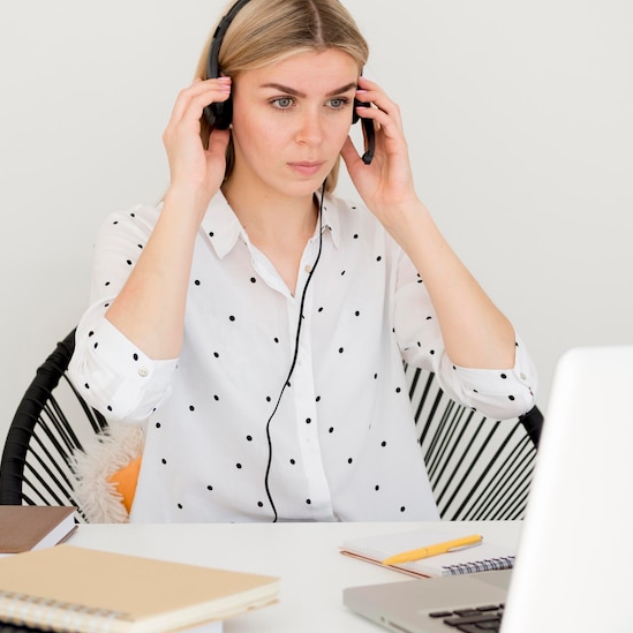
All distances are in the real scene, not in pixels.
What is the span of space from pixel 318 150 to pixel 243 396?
42cm

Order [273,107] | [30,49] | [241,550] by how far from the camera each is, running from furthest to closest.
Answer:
[30,49] → [273,107] → [241,550]

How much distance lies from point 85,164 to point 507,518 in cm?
114

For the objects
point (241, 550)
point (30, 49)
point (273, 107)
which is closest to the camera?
point (241, 550)

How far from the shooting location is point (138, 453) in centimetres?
180

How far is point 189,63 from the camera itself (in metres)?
2.15

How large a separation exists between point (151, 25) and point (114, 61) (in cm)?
11

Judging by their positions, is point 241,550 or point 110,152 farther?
point 110,152

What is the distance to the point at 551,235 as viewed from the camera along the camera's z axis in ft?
7.51

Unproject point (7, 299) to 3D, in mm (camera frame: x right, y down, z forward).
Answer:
(-667, -37, 2145)

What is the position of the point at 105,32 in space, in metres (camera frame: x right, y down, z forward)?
(-0.45, -0.60, 2.11)

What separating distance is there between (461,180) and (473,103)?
0.17m

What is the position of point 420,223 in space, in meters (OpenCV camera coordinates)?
(0.17, -0.15, 1.63)

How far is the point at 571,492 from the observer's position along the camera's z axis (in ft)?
1.90

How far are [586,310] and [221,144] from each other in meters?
1.05

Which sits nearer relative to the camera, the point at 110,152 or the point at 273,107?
the point at 273,107

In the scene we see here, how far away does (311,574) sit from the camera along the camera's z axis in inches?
41.6

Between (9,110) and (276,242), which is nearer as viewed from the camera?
(276,242)

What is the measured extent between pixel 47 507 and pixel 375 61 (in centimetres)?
134

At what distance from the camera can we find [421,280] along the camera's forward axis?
177 cm

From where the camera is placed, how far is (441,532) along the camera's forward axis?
48.7 inches

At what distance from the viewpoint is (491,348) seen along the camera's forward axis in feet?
5.15

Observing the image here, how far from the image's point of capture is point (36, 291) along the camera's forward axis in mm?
2152
